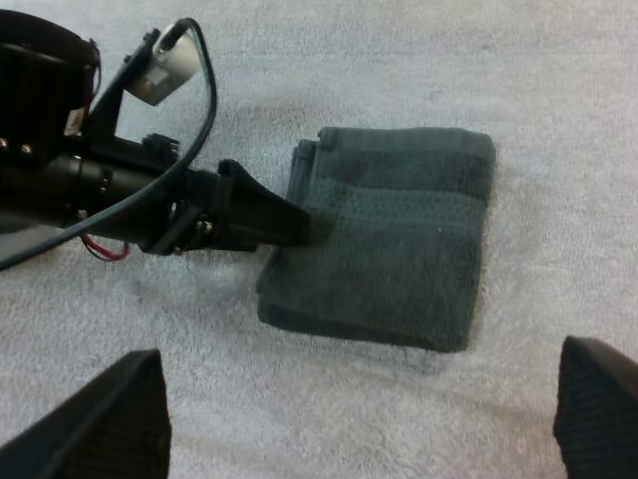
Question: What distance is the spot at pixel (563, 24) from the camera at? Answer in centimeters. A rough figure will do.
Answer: 49 cm

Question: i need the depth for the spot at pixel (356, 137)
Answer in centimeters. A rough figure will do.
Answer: 47 cm

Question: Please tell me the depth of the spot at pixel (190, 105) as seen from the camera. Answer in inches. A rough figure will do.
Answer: 22 in

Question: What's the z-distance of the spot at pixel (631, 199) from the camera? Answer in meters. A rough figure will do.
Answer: 0.43 m

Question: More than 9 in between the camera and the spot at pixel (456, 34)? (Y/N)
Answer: Y

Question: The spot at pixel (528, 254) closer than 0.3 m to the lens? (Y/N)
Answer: N

